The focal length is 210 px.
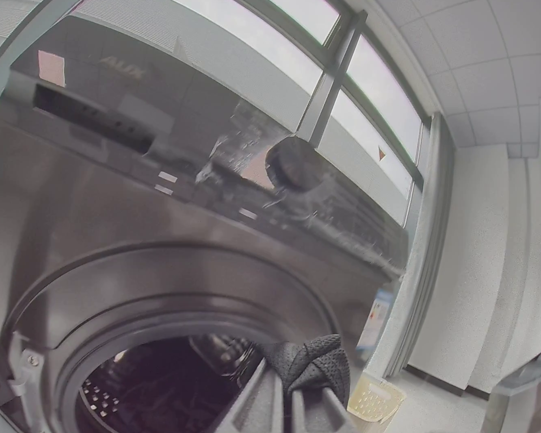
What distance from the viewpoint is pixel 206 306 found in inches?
7.24

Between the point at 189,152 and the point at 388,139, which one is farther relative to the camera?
the point at 388,139

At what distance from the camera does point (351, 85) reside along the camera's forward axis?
4.316ft

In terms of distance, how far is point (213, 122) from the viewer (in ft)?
0.57

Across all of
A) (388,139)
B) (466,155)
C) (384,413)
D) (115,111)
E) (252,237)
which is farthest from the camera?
(466,155)

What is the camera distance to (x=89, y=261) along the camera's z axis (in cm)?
13.3

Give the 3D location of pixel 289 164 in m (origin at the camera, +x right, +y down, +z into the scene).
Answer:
(0.018, -0.051, 0.207)

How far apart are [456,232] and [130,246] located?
2741 millimetres

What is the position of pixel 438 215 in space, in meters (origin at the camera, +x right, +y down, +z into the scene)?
(1.679, -0.057, 1.746)

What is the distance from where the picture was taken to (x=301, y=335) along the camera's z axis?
0.24 m

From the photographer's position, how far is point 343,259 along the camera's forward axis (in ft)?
0.83

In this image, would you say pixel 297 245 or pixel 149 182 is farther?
pixel 297 245

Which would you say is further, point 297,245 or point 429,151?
point 429,151

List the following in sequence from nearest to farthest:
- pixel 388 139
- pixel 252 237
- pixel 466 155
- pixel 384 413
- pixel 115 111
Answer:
pixel 115 111 → pixel 252 237 → pixel 384 413 → pixel 388 139 → pixel 466 155

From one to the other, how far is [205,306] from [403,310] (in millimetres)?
1900

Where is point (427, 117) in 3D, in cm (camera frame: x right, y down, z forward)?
(178.8, -120.4, 196.9)

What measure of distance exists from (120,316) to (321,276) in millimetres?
214

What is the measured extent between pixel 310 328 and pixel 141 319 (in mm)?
195

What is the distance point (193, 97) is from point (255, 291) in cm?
19.1

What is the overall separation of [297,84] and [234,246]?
131.0 cm

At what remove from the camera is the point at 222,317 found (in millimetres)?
187

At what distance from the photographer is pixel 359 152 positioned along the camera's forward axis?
1.44 m

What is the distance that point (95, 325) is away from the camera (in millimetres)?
134
